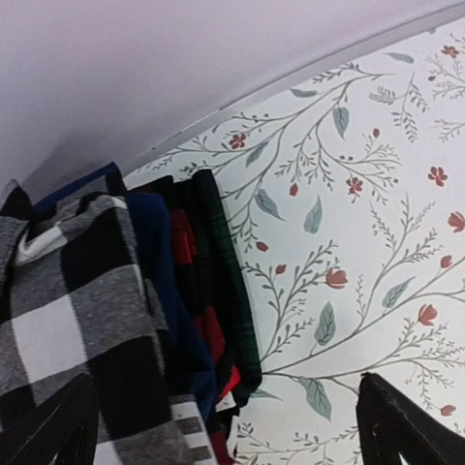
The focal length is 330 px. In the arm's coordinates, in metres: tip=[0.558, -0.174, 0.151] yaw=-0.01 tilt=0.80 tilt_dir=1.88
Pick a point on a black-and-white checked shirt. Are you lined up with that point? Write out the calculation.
Black-and-white checked shirt: at (37, 305)
Where the gripper would land if it went straight down: (290, 356)
Error right in the image ≈ -0.103 m
Error up in the image ≈ 0.028 m
Image right, in the arm's axes = (cos(yaw), sin(yaw)) = (cos(-0.01), sin(-0.01)) = (1.000, -0.010)
Image up, in the arm's axes = (-sin(yaw), cos(yaw)) = (0.010, 1.000)
Move = error right * image right + error up * image up = -0.103 * (1.000, -0.010) + 0.028 * (0.010, 1.000) = (-0.103, 0.029) m
Target = tip + move = (0.558, -0.174) + (-0.103, 0.029) = (0.455, -0.145) m
Distance to move = sqrt((-0.103)^2 + 0.029^2) = 0.107 m
Lined up (within 0.02 m)? 0.107 >= 0.02, so no
